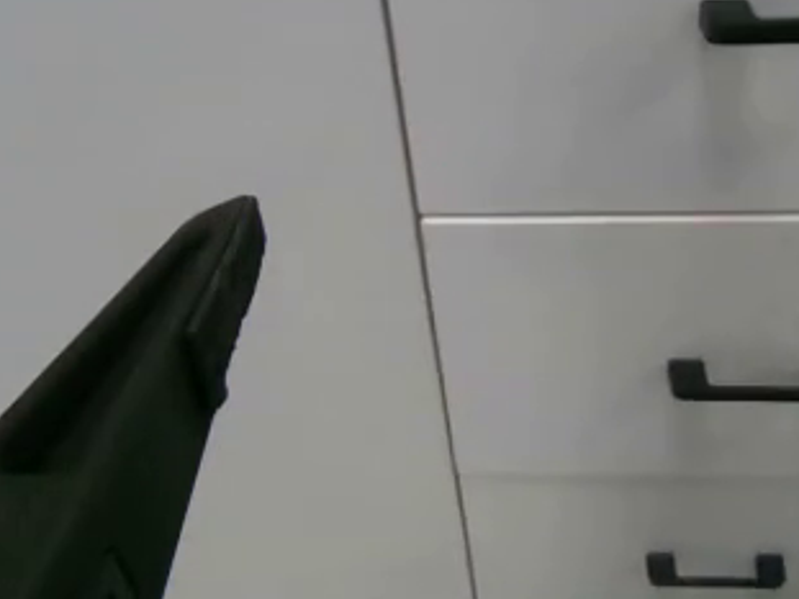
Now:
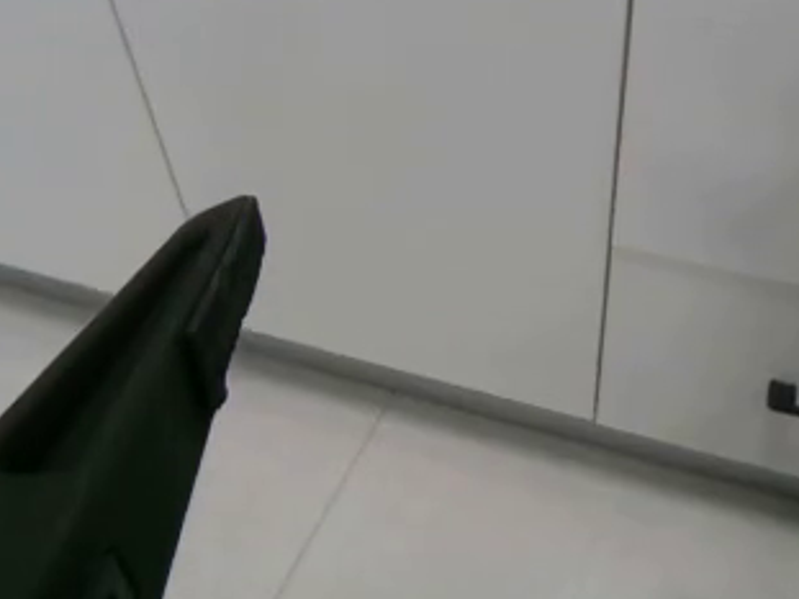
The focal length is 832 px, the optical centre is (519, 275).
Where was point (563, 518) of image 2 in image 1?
out of view
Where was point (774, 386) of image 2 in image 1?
[652, 559]
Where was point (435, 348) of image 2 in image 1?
[293, 588]
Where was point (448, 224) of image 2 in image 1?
[277, 480]
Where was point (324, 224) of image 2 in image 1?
hidden
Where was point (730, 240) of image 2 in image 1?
[579, 448]
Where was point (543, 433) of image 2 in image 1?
out of view
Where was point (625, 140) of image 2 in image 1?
[449, 380]
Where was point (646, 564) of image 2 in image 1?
out of view
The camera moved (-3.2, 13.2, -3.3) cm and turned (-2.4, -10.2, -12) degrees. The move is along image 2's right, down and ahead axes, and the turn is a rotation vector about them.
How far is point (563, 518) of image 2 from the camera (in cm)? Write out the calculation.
Match in image 1: out of view, so can't triangulate
Estimated depth ≈ 79.4 cm
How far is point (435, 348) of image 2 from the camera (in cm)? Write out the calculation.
Match in image 1: (293, 588)
Lens distortion: small
Without the rotation = (293, 588) rotated by (2.4, 10.2, 12) degrees = (394, 502)
Shift in y = 502 − 348 = 154 px
Pixels from centre = 502 − 275 = 227 px
Depth = (focal length × move down − pixels from centre × move ahead) / shift = (832 × 13.2 − 227 × (-3.3)) / 154 = (10982.4 − (-749.1)) / 154 = 11731.5 / 154 = 76.2 cm
